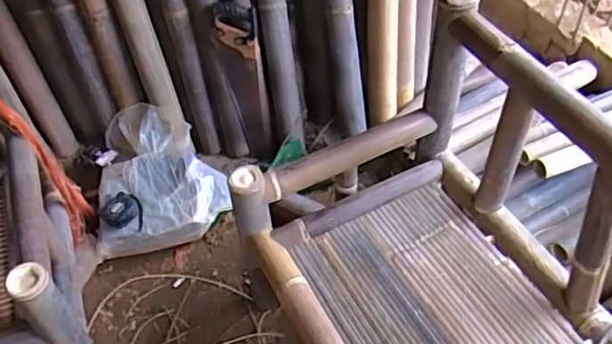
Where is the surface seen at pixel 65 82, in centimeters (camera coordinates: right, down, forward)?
(-67.8, -25.3, 165.8)

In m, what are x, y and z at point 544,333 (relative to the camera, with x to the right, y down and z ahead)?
(0.419, 0.285, 1.069)

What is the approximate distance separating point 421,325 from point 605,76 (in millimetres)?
1046

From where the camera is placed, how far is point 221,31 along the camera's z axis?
1511mm

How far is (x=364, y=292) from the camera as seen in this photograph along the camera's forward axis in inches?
45.28

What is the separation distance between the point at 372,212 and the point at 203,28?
650 millimetres

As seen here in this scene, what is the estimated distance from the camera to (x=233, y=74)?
5.233ft

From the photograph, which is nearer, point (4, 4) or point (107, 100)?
point (4, 4)

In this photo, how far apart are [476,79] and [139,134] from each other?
1.03 m

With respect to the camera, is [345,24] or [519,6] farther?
[519,6]

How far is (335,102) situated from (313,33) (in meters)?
0.21

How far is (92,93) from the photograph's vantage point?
1.65 meters

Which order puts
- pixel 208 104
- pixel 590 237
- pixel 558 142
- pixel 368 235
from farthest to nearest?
1. pixel 208 104
2. pixel 558 142
3. pixel 368 235
4. pixel 590 237

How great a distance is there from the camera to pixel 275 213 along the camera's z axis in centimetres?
159.0

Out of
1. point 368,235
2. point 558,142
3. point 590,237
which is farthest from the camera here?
point 558,142

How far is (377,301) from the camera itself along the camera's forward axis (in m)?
1.14

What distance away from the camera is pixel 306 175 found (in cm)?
118.1

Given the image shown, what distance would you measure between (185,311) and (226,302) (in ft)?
0.34

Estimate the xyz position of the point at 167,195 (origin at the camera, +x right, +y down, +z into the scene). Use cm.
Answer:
(-36.0, 6.0, 154.3)

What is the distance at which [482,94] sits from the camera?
5.620 ft

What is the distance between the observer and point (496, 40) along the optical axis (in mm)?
1030

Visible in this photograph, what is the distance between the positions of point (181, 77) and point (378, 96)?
55.9 cm

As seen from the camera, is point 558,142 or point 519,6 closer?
point 558,142
